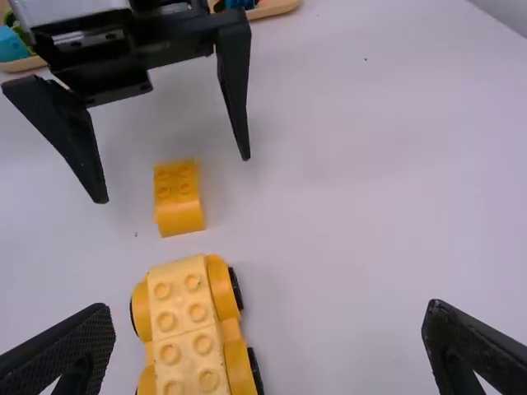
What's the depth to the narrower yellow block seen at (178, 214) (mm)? Approximately 223 millimetres
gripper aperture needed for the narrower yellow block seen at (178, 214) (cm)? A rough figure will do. Approximately 3 centimetres
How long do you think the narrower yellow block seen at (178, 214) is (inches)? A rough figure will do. Approximately 2 inches
